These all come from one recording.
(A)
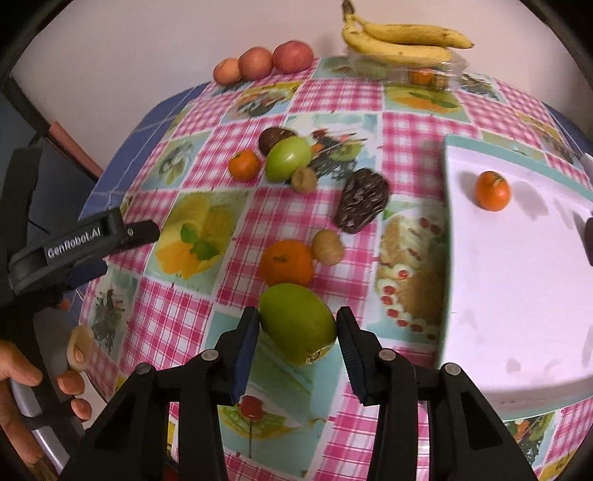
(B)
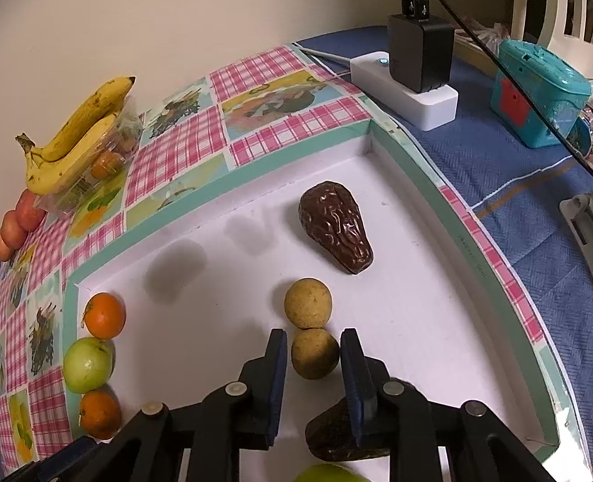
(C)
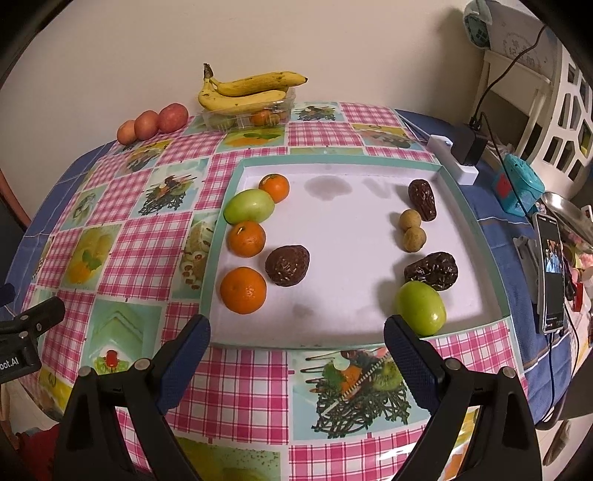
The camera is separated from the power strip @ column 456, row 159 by 29.4 cm.
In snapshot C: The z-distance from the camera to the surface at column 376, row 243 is 23.2 cm.
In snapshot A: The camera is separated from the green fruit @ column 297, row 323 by 10.9 cm.
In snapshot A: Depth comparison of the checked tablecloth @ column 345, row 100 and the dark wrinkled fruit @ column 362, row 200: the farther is the checked tablecloth.
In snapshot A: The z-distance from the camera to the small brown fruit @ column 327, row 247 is 16.1 cm.
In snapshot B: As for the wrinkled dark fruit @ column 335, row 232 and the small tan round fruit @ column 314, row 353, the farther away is the wrinkled dark fruit.
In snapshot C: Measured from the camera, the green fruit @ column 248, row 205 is 22.5 cm away.
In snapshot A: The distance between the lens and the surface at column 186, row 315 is 19.5 cm.
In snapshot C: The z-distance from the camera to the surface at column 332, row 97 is 46.2 cm.
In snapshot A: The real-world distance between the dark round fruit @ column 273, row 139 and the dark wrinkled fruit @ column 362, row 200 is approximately 12.2 cm.
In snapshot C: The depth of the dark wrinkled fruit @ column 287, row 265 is 19.2 cm.
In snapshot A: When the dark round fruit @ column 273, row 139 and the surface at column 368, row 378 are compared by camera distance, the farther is the dark round fruit @ column 273, row 139.
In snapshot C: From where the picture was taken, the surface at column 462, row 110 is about 42.6 cm away.
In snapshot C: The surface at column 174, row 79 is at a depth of 39.6 cm.
